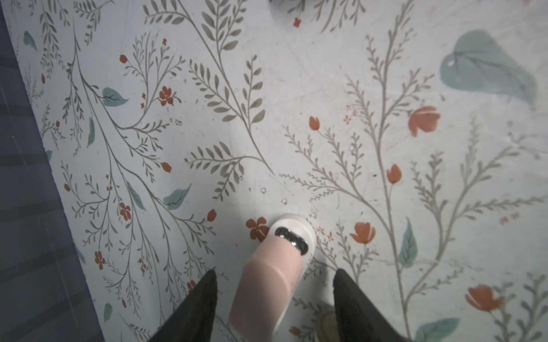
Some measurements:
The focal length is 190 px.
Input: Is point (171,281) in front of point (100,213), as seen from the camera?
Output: Yes
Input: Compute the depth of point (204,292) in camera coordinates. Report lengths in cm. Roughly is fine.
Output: 8
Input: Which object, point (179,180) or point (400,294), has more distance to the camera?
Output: point (179,180)
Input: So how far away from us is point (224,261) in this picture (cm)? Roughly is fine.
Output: 14
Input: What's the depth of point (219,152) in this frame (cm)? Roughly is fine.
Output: 13
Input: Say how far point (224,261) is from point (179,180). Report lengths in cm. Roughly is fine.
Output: 6
